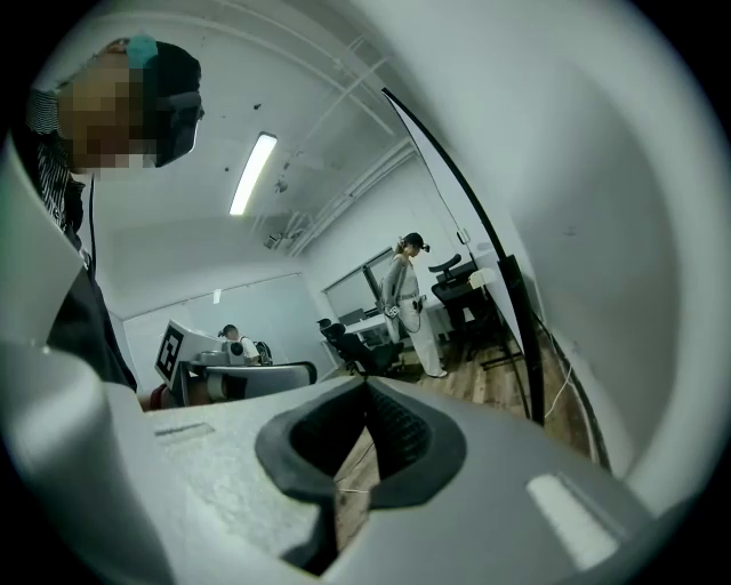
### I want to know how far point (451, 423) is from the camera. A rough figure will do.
around 2 in

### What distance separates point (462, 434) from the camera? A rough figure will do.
around 2 in

